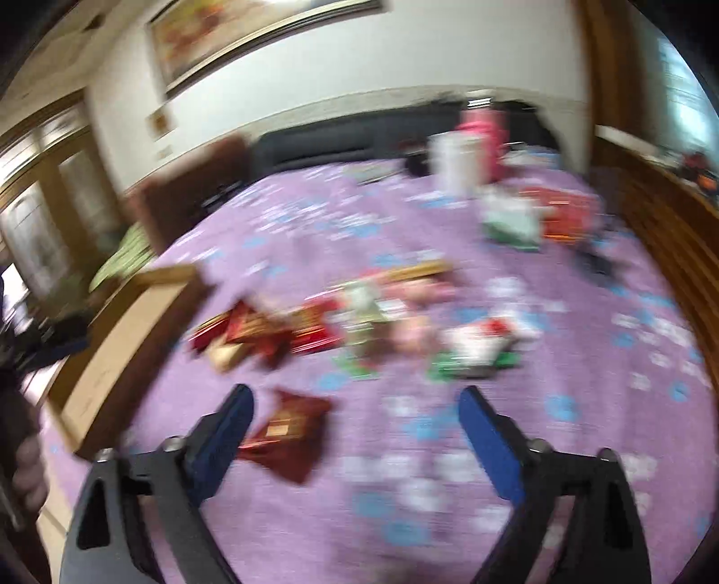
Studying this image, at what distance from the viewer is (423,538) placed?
0.118m

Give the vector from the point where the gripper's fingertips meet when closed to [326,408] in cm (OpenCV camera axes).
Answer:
(-2.3, 3.7, 6.8)

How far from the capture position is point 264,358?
244 millimetres

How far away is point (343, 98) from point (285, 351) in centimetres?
171.8

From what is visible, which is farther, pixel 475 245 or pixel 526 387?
pixel 475 245

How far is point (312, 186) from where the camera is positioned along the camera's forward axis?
0.589 meters

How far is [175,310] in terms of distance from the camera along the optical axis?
0.287 meters

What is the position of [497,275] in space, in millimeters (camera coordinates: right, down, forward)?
(146, -36, 257)

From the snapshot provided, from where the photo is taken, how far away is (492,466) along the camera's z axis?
72mm

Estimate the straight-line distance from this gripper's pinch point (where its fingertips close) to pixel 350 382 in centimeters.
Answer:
8.6

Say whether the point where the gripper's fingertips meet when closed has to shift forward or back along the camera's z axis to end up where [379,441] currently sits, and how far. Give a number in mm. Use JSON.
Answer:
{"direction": "forward", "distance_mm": 43}

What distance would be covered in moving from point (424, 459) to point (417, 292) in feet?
0.476

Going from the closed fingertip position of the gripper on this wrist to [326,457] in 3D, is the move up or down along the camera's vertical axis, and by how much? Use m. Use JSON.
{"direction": "down", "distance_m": 0.065}

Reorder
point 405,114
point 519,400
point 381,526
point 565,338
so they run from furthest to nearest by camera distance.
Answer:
point 405,114 → point 565,338 → point 519,400 → point 381,526

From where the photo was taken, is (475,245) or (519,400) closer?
(519,400)

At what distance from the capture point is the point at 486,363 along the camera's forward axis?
0.179m

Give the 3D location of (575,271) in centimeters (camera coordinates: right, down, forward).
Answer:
(26.0, -4.6, 24.8)

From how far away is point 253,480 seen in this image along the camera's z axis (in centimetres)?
16.1

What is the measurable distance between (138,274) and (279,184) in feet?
1.423

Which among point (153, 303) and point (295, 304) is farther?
point (153, 303)

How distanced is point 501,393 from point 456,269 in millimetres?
150

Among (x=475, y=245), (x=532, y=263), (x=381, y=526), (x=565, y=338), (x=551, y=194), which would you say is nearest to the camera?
(x=381, y=526)

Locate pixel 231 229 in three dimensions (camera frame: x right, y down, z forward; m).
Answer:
(-0.245, -0.159, 0.492)

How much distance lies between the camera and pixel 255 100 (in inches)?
55.70

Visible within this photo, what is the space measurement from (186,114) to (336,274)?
2.397 m

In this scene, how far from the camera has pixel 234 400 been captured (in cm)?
8.5

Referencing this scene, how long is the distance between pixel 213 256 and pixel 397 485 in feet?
1.445
